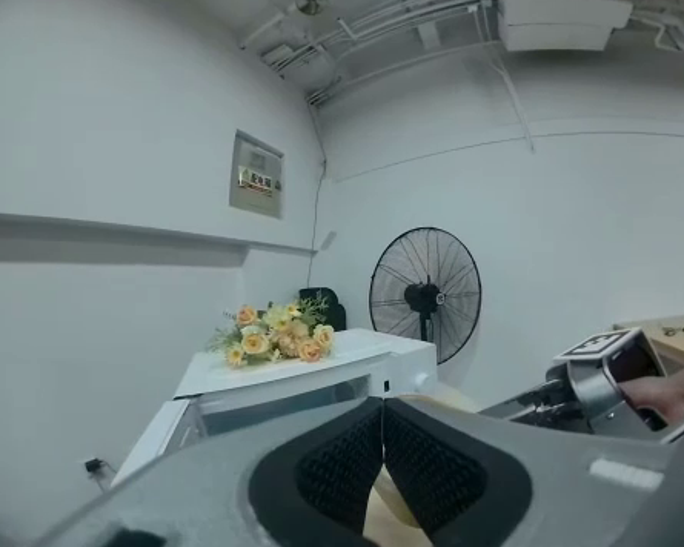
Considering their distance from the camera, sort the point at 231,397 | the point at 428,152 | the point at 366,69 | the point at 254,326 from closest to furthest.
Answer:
the point at 231,397
the point at 254,326
the point at 428,152
the point at 366,69

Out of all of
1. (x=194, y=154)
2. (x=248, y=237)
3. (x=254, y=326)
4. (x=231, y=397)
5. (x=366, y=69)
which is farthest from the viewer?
(x=366, y=69)

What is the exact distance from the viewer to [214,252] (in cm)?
140.0

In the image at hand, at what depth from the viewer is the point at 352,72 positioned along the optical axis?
1913 mm

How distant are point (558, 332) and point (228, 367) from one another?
1.829 m

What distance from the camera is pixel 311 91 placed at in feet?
6.648

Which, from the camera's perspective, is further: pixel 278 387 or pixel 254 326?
pixel 254 326

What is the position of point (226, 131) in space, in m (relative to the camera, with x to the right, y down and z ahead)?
(-0.769, -0.917, 1.355)

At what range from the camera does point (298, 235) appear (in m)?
1.879

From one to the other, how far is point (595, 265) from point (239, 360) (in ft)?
6.433

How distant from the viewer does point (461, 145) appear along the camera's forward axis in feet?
4.953

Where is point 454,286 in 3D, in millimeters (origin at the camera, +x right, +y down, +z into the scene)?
(657, 74, 1262)

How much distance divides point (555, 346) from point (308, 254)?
205.0cm

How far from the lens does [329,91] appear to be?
6.439 feet

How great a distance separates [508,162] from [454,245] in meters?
0.850

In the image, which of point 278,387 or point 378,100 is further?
point 378,100

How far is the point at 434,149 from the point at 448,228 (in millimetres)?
655

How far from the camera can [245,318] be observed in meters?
0.400

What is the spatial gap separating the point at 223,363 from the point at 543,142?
84.76 inches

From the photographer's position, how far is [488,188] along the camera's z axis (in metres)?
1.415

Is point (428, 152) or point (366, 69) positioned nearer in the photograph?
point (428, 152)

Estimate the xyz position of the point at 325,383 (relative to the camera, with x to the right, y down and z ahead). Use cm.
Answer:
(-3.1, 17.8, 35.7)

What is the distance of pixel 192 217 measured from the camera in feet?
3.863
